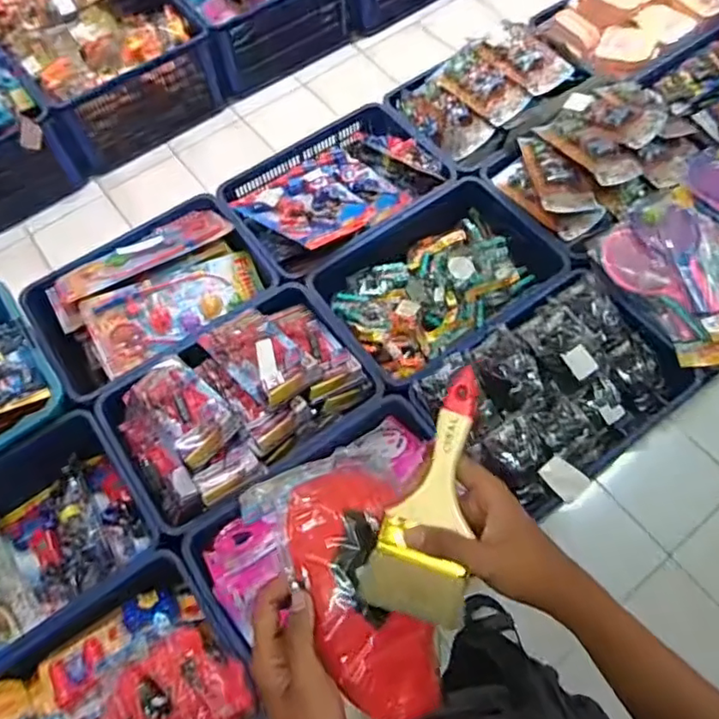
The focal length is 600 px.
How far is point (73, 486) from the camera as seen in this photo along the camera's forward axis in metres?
1.492

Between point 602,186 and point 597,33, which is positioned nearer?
point 602,186

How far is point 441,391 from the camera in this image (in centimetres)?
139.1

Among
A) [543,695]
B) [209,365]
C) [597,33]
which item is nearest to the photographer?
[543,695]

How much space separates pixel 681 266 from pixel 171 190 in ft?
5.532

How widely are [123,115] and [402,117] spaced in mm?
991

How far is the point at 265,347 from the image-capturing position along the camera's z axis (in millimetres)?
1401

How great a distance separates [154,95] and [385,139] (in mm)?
877

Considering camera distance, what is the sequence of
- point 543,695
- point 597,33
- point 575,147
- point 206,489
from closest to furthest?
point 543,695
point 206,489
point 575,147
point 597,33

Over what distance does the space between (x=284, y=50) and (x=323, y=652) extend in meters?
2.338

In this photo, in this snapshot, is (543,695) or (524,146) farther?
(524,146)

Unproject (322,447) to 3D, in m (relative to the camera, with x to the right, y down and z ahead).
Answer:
(-0.087, 0.205, 1.389)

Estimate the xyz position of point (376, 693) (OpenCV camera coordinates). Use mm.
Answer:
(12, 248, 443)

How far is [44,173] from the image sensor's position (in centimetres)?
201.5

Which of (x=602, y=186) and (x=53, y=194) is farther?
(x=53, y=194)

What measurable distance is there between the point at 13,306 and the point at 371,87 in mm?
1487

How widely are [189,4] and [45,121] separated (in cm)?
67.3

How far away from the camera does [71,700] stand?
1.119 metres

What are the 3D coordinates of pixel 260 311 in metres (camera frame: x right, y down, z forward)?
(-0.248, -0.119, 1.489)

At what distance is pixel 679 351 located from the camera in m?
1.410

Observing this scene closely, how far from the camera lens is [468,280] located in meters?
1.616

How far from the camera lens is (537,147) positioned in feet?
5.454

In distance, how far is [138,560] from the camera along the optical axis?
1284 millimetres
